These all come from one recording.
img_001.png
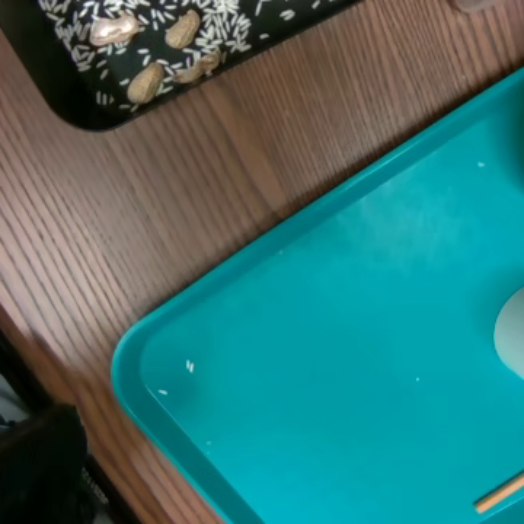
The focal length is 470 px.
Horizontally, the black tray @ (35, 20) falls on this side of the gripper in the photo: left
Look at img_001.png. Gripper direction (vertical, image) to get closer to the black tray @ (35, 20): up.
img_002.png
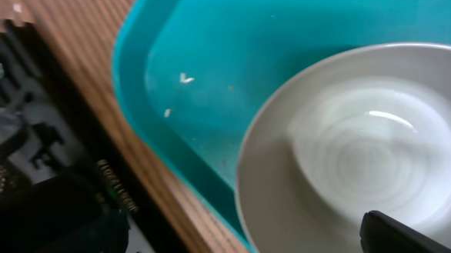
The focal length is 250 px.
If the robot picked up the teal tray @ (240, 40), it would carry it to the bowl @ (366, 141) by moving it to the right in the frame.
